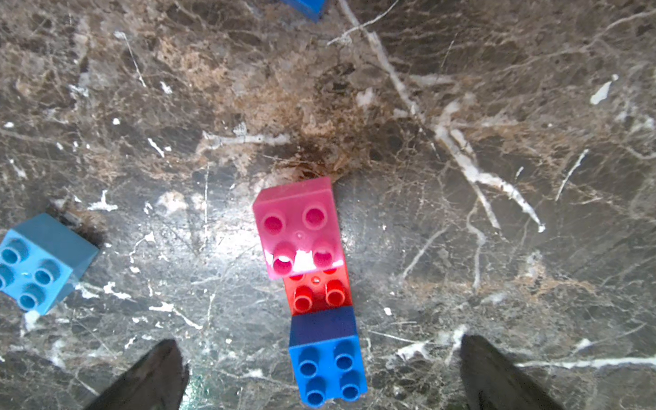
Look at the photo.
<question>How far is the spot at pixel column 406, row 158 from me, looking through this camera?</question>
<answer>roughly 15 cm</answer>
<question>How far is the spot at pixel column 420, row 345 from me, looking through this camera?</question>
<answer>roughly 19 cm</answer>
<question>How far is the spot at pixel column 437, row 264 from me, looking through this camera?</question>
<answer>roughly 18 cm</answer>
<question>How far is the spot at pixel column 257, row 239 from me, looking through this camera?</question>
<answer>roughly 17 cm</answer>
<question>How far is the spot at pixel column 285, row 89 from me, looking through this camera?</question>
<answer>roughly 14 cm</answer>
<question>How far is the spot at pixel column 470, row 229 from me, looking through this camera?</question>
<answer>roughly 17 cm</answer>
